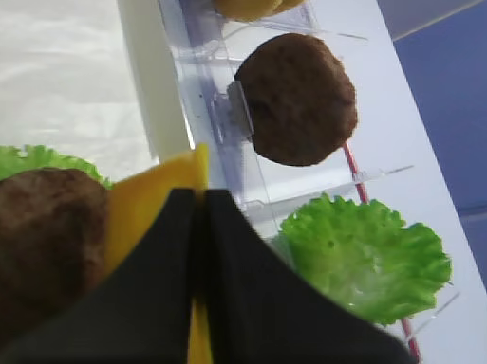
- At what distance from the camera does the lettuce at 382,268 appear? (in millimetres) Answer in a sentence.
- The estimated depth of the lettuce at 382,268 from the camera is 289mm.
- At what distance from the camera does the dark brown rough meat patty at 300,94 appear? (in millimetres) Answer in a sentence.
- The estimated depth of the dark brown rough meat patty at 300,94 from the camera is 305mm.
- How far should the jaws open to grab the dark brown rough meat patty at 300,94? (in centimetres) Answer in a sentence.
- The span of the dark brown rough meat patty at 300,94 from edge to edge is 7cm.
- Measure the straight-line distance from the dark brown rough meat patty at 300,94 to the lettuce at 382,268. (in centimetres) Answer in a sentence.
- Taking depth into account, the dark brown rough meat patty at 300,94 and the lettuce at 382,268 are 12cm apart.
